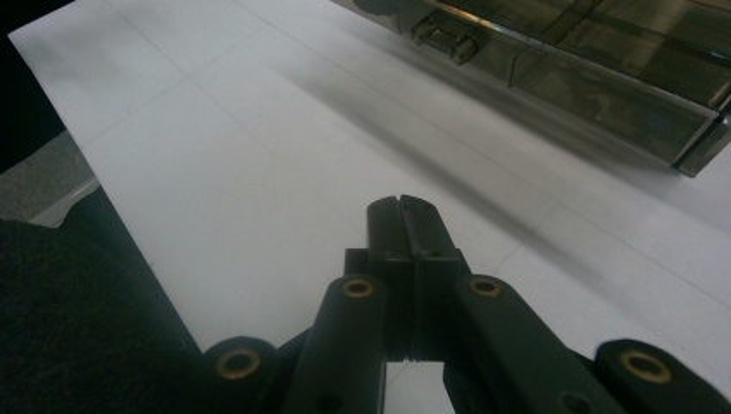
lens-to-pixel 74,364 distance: 8 inches
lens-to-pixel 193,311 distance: 9 inches
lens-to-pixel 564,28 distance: 8 inches
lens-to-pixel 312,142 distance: 11 inches
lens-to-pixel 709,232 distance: 8 inches
